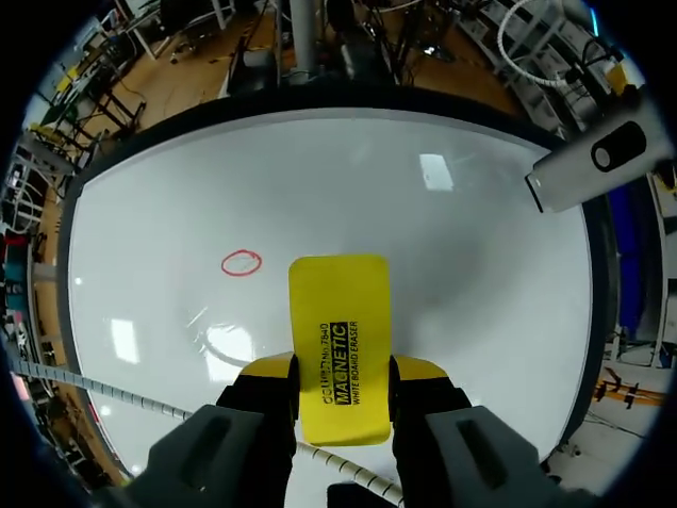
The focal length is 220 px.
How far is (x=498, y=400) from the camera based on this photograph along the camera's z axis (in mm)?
163

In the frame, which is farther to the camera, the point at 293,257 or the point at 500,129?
the point at 500,129

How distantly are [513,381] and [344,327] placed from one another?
0.241 m

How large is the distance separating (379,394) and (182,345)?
0.185 meters

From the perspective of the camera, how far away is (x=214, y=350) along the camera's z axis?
16.4 cm

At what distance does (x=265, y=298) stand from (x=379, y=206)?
12.2 cm

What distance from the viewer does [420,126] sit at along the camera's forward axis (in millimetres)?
202

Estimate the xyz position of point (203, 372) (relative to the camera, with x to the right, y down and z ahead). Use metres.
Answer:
(-0.126, 0.109, 0.160)

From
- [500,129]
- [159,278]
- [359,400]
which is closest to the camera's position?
[359,400]

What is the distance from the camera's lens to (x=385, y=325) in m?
0.091

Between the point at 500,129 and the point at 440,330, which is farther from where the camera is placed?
the point at 500,129

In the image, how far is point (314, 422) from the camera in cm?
8.4

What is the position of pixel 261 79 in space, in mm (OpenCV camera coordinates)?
(-333, -745, 701)

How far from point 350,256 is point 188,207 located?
179 mm

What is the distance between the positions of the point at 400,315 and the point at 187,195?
0.229 meters

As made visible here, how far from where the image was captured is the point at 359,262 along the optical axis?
0.314 ft

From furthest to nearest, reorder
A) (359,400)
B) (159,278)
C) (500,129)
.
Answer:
(500,129) → (159,278) → (359,400)

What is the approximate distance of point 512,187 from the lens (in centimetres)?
19.8

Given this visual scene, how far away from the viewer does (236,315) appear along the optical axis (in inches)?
6.67

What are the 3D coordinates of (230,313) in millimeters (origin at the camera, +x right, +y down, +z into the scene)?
(-91, 50, 169)

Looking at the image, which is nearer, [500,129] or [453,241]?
[453,241]

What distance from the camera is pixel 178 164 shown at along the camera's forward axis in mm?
187

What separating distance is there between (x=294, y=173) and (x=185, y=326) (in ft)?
0.569
